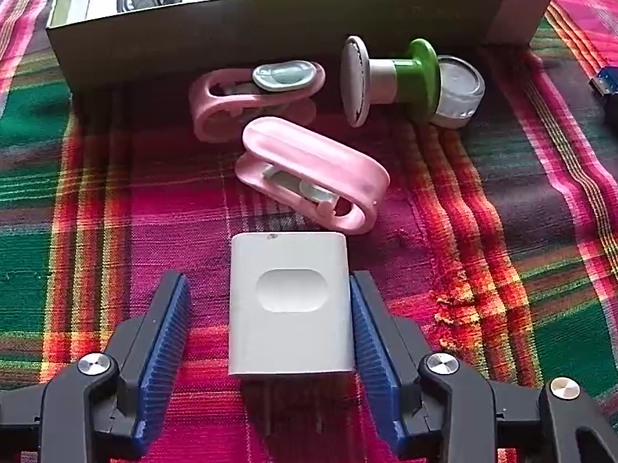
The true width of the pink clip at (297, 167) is 26 millimeters.
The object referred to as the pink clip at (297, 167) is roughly 44 millimeters long.
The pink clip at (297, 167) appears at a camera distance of 125 millimeters.
